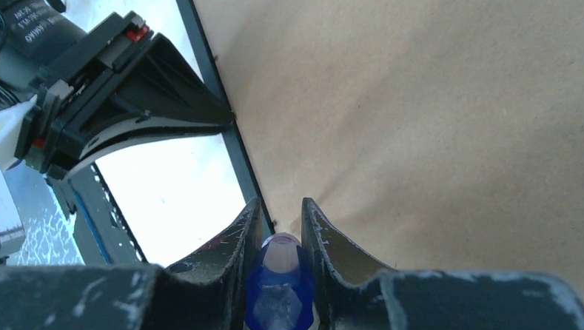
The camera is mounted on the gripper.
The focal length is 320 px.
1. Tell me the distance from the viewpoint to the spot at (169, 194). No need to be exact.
339 mm
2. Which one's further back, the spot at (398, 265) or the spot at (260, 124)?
the spot at (260, 124)
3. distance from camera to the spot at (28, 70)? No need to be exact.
167 mm
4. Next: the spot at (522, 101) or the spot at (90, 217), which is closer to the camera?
the spot at (522, 101)
